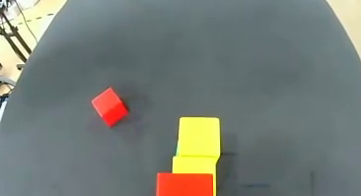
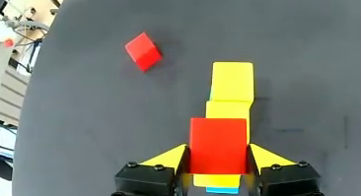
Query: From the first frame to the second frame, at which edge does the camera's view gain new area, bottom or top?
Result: bottom
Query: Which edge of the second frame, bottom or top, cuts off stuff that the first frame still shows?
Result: top
